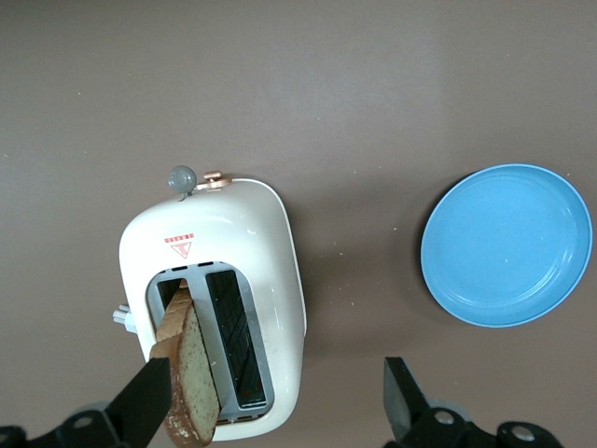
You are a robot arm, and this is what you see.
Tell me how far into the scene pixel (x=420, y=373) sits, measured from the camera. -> The z-distance from the camera to pixel (x=420, y=373) is 484mm.
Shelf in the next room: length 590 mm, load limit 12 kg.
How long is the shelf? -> 590 mm.
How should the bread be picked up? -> Grip it lightly by its exposed end and draw it out along the slot, so it doesn't get crushed or torn.
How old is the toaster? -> The photo can't show the toaster's age, so I can't tell.
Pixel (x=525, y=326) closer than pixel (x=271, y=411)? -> Nope
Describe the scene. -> A white toaster with a slice of bread in one slot sits on a plain grey-brown surface, with an empty blue plate to its right. Dark gripper fingers reach in from the bottom edge, and a few small crumbs or specks are scattered on the surface.
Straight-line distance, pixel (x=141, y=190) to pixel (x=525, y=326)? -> The distance from pixel (x=141, y=190) to pixel (x=525, y=326) is 518mm.
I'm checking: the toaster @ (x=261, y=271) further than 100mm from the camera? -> Yep
